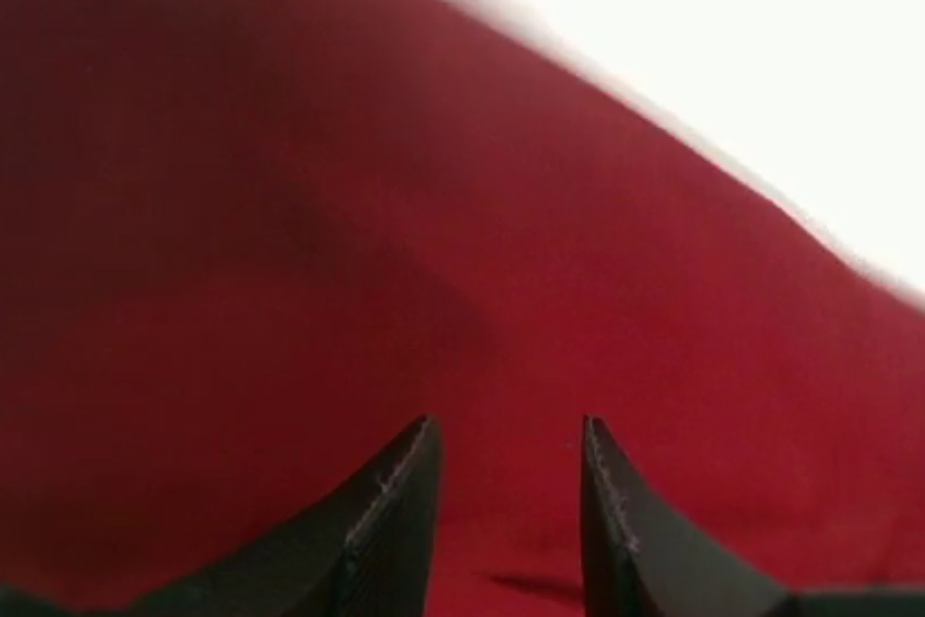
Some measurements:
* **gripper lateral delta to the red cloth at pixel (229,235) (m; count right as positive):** -0.05
